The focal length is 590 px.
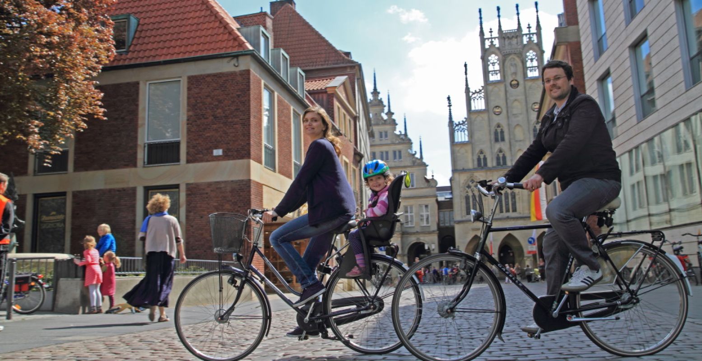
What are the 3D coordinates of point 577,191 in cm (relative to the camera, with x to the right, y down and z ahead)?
(155, 7, 403)

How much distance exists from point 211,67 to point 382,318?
13.9 m

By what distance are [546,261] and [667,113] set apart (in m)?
12.4

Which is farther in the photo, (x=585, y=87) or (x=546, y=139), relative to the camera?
(x=585, y=87)

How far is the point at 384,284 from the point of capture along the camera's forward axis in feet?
14.3

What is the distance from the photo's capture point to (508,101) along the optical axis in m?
62.5

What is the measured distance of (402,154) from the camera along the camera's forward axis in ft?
213

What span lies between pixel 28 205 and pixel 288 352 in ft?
49.7

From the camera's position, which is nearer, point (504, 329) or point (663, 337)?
point (663, 337)

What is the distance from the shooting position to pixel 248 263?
455 cm

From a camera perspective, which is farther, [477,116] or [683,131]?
[477,116]

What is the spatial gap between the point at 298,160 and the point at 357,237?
17237 millimetres

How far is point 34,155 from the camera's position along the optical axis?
688 inches

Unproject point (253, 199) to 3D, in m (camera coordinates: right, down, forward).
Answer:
(-2.70, 0.53, 16.33)

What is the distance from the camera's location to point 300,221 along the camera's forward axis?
179 inches

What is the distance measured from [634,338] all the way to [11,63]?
11923 mm

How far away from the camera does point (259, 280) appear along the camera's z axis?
461cm

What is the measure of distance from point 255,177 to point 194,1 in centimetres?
632

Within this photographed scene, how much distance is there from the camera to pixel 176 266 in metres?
13.6

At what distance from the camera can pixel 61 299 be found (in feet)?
33.3

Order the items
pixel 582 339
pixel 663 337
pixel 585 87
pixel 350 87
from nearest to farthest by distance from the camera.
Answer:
pixel 663 337 < pixel 582 339 < pixel 585 87 < pixel 350 87

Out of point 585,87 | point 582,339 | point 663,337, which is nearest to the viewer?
point 663,337

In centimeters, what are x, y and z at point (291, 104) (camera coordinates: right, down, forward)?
(-208, -267, 2070)
